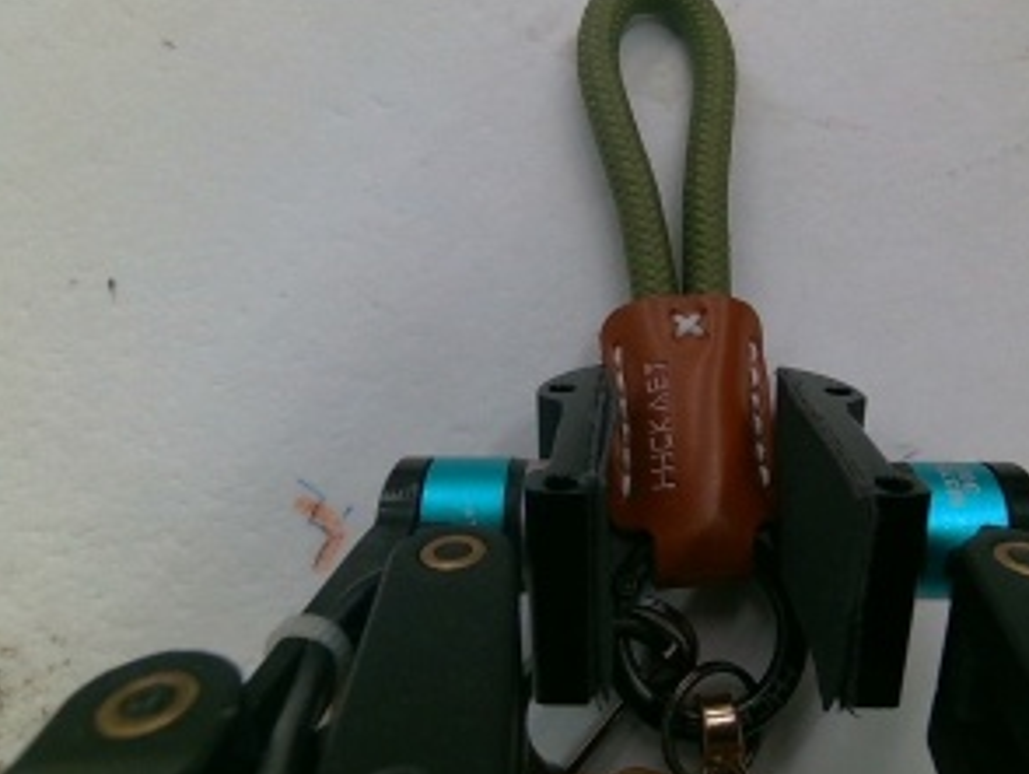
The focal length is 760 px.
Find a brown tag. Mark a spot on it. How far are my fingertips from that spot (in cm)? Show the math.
Where the fingertips would meet: at (689, 438), depth ≈ 11.2 cm
Brown tag: at (684, 341), depth ≈ 9.2 cm
Forward = object depth − fingertip depth = 9.2 − 11.2 = -2.0 cm
Right of the fingertips ≈ -0.2 cm
Down from the fingertips ≈ -1.3 cm
Total distance = √(forward² + right² + down²) = √((-2.0)² + (-0.2)² + (-1.3)²) = 2.4 cm
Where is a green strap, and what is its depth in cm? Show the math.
Pixel: (617, 131)
Opposite edges: (596, 136), (729, 136)
Size in the image = 729 − 596 = 133 px
Actual size ≈ 2.2 cm
Depth = focal length × actual size / size in the image = 760 × 2.2 / 133 = 12.6 cm
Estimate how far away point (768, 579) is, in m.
0.090
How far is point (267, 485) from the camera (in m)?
0.110
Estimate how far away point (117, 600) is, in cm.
10.4
